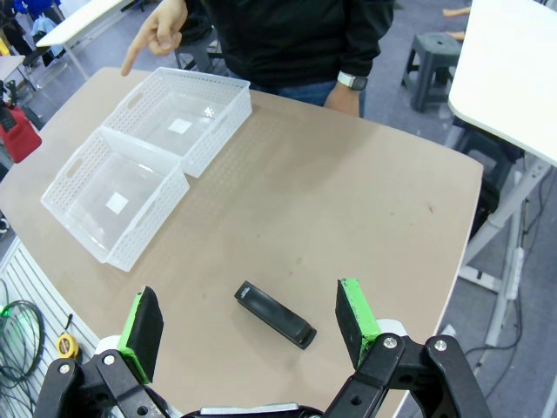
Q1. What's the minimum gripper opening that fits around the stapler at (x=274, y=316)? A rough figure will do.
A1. About 3 centimeters across.

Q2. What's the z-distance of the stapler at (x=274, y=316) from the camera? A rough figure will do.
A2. Around 39 centimeters.

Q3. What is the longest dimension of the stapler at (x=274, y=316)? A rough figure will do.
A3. 12 centimeters.

